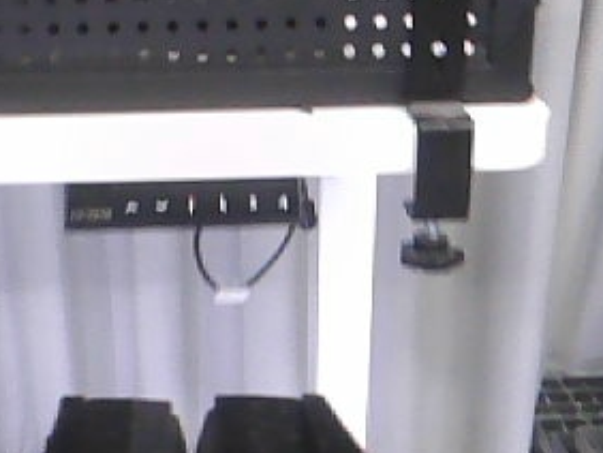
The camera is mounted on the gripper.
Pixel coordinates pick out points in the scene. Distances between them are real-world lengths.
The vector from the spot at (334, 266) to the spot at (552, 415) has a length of 0.80 metres.
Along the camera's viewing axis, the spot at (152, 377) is 1.44 metres out.
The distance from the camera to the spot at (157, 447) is 0.10 metres.
